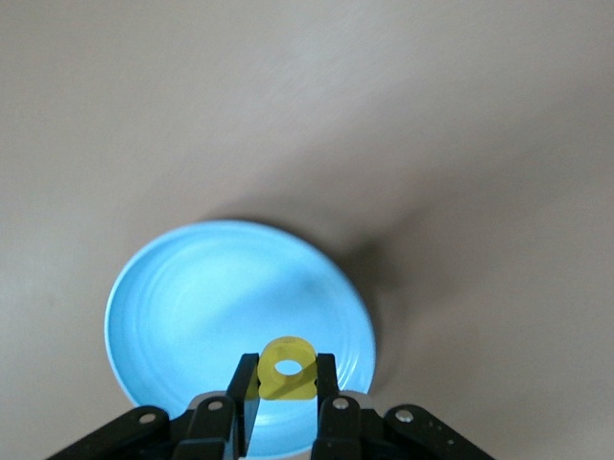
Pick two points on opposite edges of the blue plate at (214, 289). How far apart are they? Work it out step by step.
True span ≈ 18.8 cm
Edges: (105, 331), (358, 297)
Apparent span = √((358 - 105)² + (331 - 297)²) = 255 px
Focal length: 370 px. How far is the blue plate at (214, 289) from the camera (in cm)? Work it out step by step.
Distance = focal length · true span / apparent span = 370 · 18.8 / 255 = 27.3 cm
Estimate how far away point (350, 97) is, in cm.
23.5
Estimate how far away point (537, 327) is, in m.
0.267
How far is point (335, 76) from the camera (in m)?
0.232
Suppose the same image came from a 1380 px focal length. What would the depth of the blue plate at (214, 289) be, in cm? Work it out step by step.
Distance = focal length · true span / apparent span = 1380 · 18.8 / 255 = 101.7 cm
